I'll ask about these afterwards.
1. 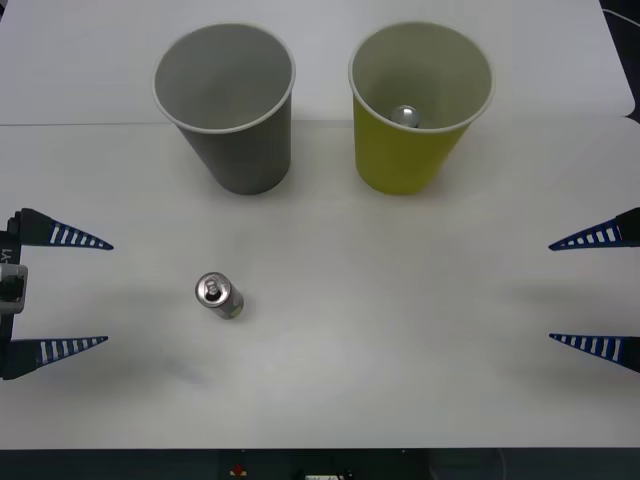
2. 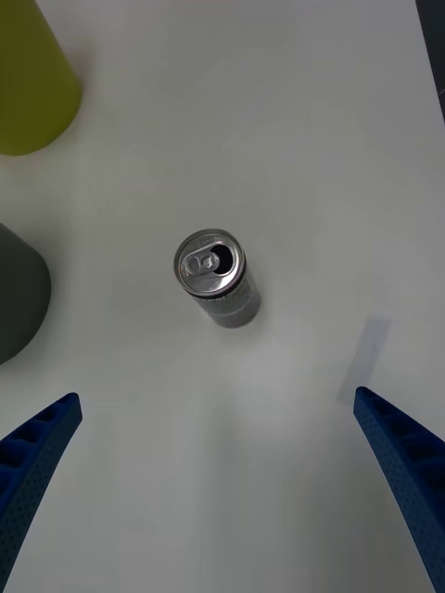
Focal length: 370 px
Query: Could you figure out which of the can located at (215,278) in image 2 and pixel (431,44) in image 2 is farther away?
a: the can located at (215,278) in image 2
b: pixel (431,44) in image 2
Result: b: pixel (431,44) in image 2
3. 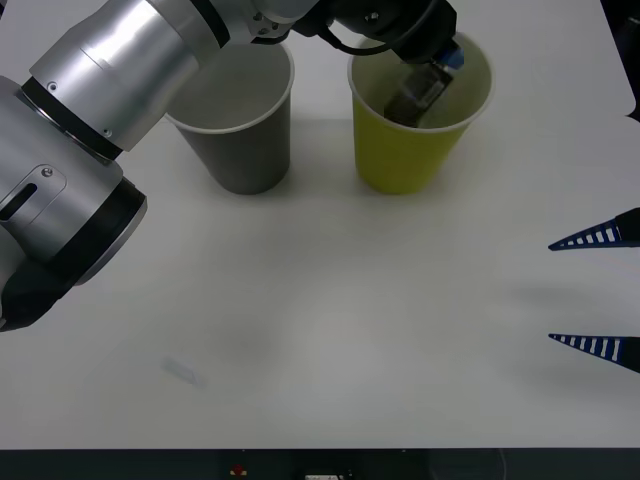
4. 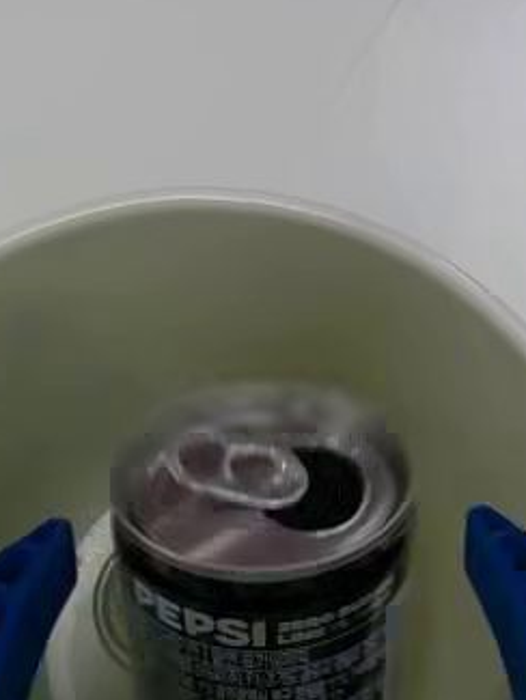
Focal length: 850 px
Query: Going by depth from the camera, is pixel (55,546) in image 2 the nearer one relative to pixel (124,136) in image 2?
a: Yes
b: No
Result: a: Yes
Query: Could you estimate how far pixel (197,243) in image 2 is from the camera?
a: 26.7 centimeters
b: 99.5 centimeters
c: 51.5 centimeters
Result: a: 26.7 centimeters
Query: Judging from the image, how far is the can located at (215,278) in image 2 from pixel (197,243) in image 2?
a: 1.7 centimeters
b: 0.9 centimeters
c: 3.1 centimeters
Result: c: 3.1 centimeters
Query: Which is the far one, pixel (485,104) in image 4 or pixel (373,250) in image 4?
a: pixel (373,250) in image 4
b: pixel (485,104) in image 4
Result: b: pixel (485,104) in image 4
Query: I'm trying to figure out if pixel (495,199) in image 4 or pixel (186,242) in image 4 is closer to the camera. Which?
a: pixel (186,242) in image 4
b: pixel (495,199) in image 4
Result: a: pixel (186,242) in image 4
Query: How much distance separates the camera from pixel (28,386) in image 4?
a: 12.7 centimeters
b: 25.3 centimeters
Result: b: 25.3 centimeters
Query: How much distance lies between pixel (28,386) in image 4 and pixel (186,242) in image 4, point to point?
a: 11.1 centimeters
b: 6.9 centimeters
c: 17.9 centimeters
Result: b: 6.9 centimeters
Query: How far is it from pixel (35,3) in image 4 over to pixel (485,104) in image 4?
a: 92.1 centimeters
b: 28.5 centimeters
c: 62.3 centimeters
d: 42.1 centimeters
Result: b: 28.5 centimeters
